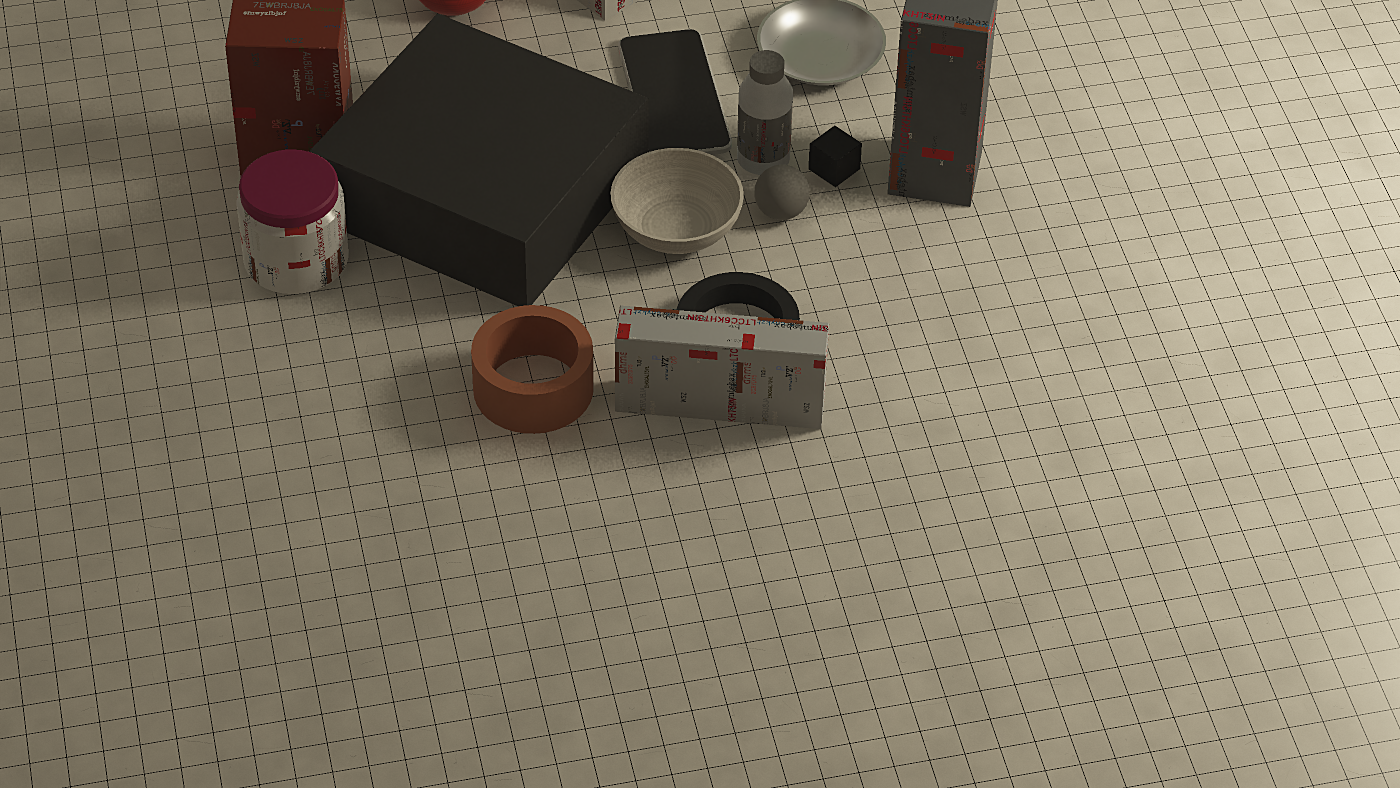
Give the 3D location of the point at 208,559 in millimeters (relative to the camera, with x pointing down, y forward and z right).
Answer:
(131, 2757, -390)

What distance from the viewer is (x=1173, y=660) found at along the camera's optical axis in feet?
8.87

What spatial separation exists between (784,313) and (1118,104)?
0.42 meters

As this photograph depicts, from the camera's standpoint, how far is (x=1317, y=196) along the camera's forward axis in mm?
3050

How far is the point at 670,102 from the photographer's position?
122.29 inches

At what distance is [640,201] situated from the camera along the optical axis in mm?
3018

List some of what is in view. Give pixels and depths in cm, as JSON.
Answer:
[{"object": "block", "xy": [835, 156], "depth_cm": 302.8}]

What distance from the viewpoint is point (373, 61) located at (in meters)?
3.15

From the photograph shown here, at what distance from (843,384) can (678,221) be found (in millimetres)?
231

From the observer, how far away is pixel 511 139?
9.728 ft

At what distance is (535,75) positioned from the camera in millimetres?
3019

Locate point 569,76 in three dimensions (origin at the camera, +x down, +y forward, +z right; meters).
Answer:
(-0.276, 3.019, -0.113)

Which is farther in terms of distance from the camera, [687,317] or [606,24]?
[606,24]

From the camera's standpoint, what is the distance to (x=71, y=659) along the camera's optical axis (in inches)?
105.84

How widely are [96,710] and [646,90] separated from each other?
2.640 feet

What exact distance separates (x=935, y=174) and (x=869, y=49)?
193 mm

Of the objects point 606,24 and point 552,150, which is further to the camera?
point 606,24

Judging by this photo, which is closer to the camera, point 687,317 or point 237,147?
point 687,317
